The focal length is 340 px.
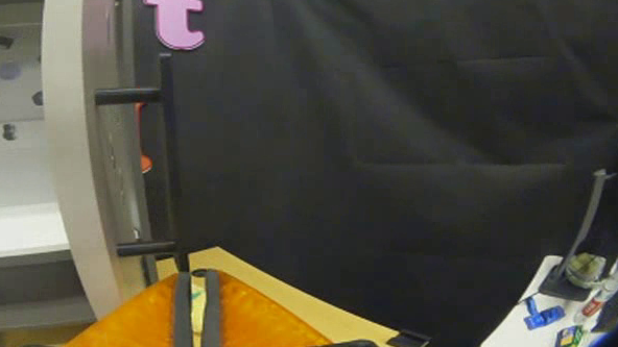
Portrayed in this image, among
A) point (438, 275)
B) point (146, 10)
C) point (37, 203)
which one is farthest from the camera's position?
point (438, 275)

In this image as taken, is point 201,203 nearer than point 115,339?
No

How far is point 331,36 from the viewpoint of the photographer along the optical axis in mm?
1197

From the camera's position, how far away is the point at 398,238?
1260 mm

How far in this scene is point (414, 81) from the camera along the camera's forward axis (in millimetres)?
1109

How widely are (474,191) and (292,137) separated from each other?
724 mm

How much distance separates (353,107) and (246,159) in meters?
0.443

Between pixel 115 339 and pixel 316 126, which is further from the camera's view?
pixel 316 126

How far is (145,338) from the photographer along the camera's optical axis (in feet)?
0.272

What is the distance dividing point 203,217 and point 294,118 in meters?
0.556

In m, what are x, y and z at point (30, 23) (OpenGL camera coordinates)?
(-0.622, 0.421, -0.531)

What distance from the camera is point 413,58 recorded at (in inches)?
42.63

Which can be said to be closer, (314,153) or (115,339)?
(115,339)

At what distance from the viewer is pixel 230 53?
42.96 inches

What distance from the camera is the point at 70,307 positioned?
1.838 feet

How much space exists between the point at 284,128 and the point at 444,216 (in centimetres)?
70.2

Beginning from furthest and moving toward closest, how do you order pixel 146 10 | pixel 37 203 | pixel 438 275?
pixel 438 275
pixel 146 10
pixel 37 203

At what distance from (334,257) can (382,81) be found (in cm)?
80.1

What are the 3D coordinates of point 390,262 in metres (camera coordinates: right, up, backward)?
(0.341, -0.390, -1.291)

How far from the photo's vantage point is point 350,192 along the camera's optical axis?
130.8 centimetres

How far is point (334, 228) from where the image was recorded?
136.0cm

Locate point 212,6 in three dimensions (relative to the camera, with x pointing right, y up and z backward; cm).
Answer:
(-29.4, 66.7, -102.2)

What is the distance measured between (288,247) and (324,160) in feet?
1.408
